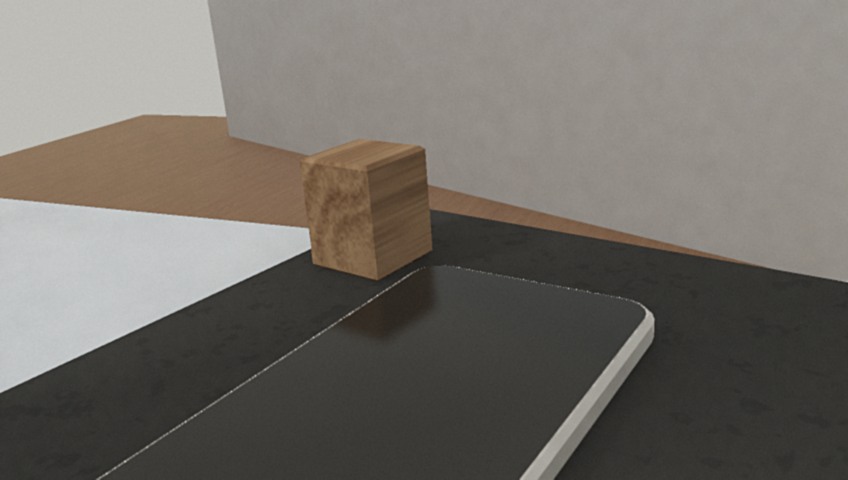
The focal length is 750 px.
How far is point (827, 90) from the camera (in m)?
2.19
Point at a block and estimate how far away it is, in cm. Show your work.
Position in the image: (367, 207)
Endpoints: (307, 214), (428, 206)
Span in pixels = sqrt((428 - 307)^2 + (214 - 206)^2) = 121 px
True span ≈ 4.1 cm
Depth = focal length * true span / span in pixels = 750 * 4.1 / 121 = 25.4 cm
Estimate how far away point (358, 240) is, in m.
0.25
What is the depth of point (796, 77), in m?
2.25
